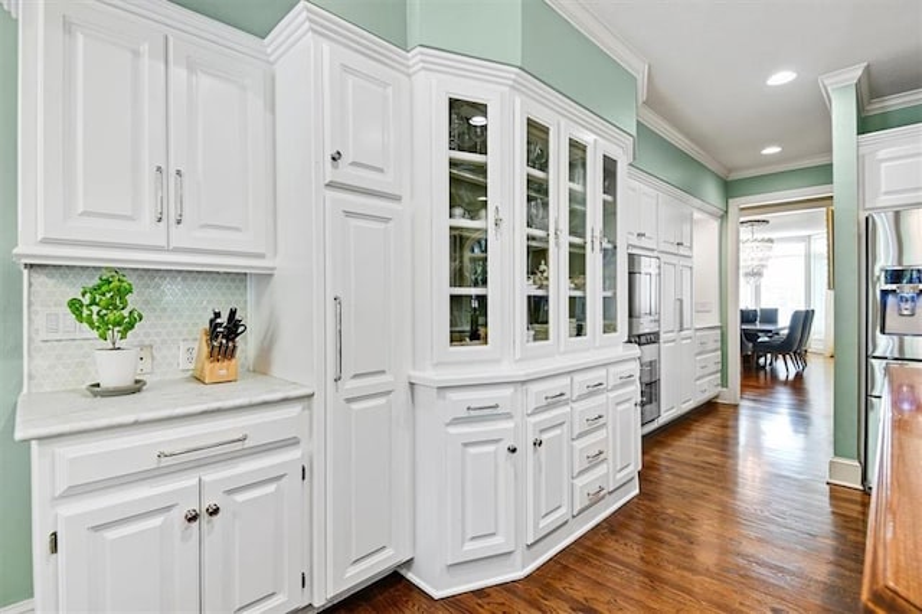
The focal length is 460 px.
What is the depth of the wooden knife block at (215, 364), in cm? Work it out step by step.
Opposite edges: (205, 329), (205, 384)
Real size ≈ 22.2 cm
Size in pixels = 384 - 329 = 55 px
Distance from the camera = focal length × real size / size in pixels = 460 × 22.2 / 55 = 185.7 cm
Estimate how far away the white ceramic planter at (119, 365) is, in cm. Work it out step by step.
Opposite edges: (95, 363), (138, 363)
Real size ≈ 15.0 cm
Size in pixels = 138 - 95 = 43 px
Distance from the camera = focal length × real size / size in pixels = 460 × 15.0 / 43 = 160.5 cm
